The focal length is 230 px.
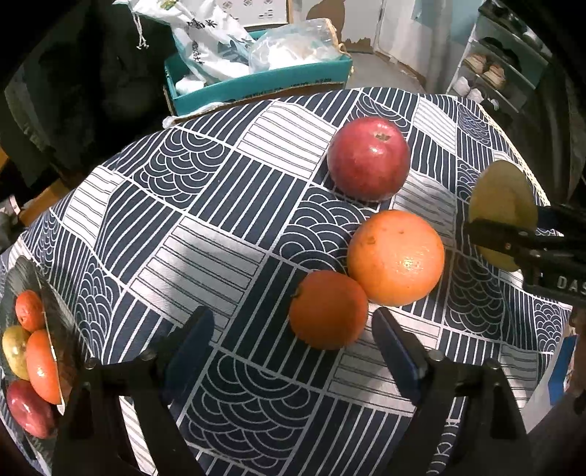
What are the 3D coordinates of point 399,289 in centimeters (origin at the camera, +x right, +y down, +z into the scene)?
(6.0, 2.4, 11.3)

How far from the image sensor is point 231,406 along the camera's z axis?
4.36 inches

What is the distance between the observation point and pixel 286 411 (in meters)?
0.114

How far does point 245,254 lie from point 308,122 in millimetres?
143

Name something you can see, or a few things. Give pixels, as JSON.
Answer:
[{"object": "bowl", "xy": [55, 322]}]

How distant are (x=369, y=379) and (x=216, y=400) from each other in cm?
10.1

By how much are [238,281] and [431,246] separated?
0.415 ft

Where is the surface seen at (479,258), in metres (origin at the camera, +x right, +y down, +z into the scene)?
(0.187, 0.012, 0.165)

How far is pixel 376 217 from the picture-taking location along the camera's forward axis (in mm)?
127

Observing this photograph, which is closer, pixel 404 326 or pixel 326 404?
pixel 326 404

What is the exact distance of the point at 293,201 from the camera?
17.8 centimetres

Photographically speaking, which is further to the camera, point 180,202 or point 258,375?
point 180,202

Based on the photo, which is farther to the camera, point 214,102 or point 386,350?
point 214,102

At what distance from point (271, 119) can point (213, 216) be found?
0.108 m

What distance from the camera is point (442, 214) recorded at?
18.5 cm

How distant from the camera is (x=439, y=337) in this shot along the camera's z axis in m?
0.138

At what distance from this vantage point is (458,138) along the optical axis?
22.7 cm

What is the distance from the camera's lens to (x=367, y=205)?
183mm
